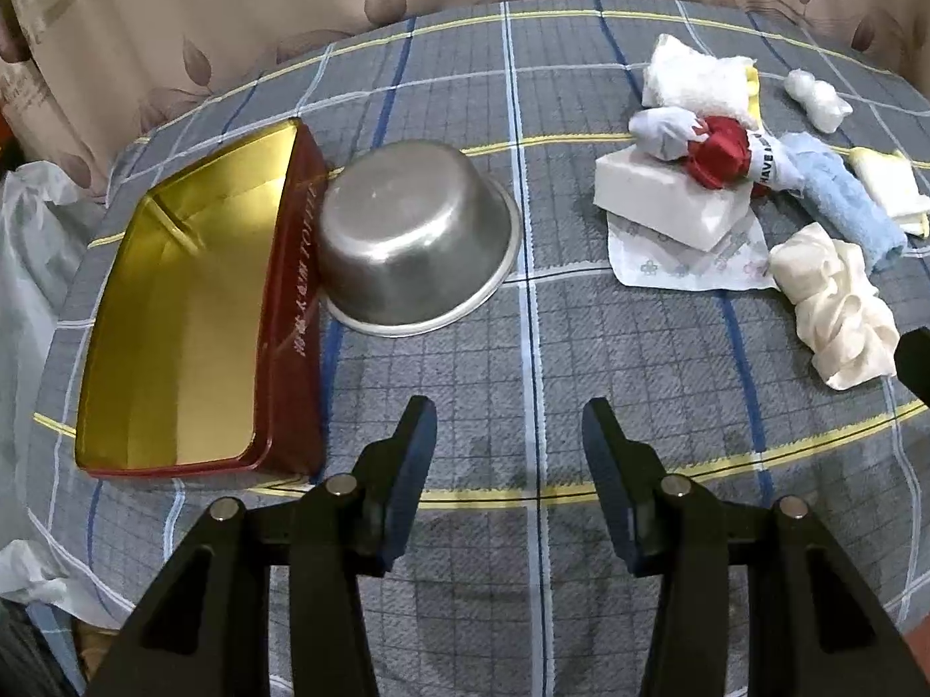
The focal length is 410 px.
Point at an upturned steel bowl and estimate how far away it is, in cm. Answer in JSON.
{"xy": [413, 242], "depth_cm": 18.7}
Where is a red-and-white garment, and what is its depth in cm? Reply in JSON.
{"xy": [715, 153], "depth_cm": 14.8}
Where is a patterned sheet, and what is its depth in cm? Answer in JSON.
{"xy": [686, 256], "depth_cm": 19.8}
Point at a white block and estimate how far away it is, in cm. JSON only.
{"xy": [668, 203], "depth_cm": 18.0}
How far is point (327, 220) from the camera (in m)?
0.196
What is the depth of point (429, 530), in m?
0.152
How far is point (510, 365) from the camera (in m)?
0.189
